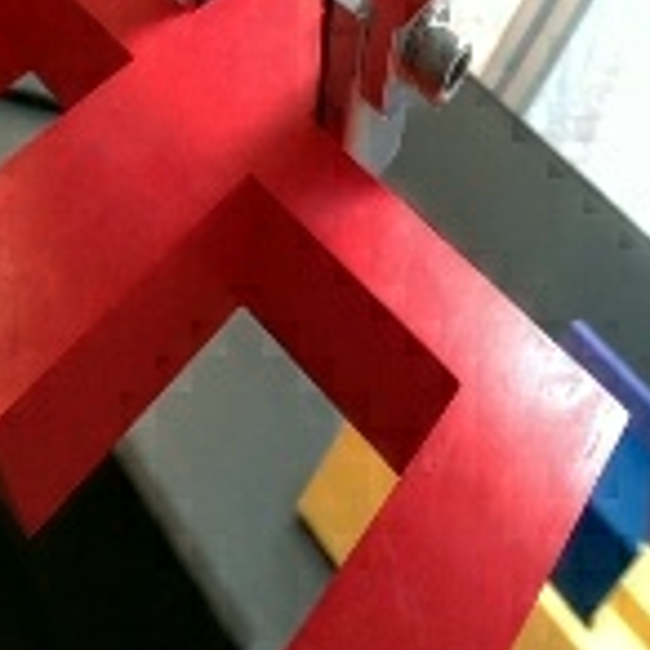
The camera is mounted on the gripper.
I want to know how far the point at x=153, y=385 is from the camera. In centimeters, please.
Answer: about 11.8 cm
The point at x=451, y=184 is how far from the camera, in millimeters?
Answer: about 570 mm
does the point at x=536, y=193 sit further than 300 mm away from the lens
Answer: yes
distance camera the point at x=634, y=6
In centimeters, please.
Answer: about 61.2 cm
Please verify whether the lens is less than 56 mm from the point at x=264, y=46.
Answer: no
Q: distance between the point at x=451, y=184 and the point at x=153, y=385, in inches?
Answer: about 18.9 in
